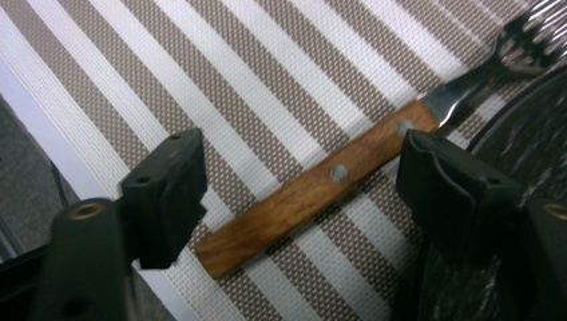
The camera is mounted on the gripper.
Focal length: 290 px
Q1. Before I go further, how long is the wooden handle @ (309,193) in centimeters? Roughly is fine. Answer in JSON.
A1. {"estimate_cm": 10}

Q2. What's farther from the viewpoint: the striped placemat @ (280,74) or the wooden handle @ (309,193)? Answer in JSON.
A2. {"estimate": "striped placemat"}

Q3. I want to know how far the striped placemat @ (280,74) is from the wooden-handled fork @ (530,43). I need it in centimeters. Roughly is fine. Answer in JSON.
A3. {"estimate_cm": 11}

Q4. Estimate how far the wooden handle @ (309,193) lies from the dark speckled round plate @ (518,143) in the physical scene. I need it in centimeters. Roughly is fine. Answer in JSON.
A4. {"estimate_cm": 7}

Q5. Which is closer to the camera if you compare the wooden-handled fork @ (530,43) and the dark speckled round plate @ (518,143)? Answer in JSON.
A5. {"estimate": "dark speckled round plate"}

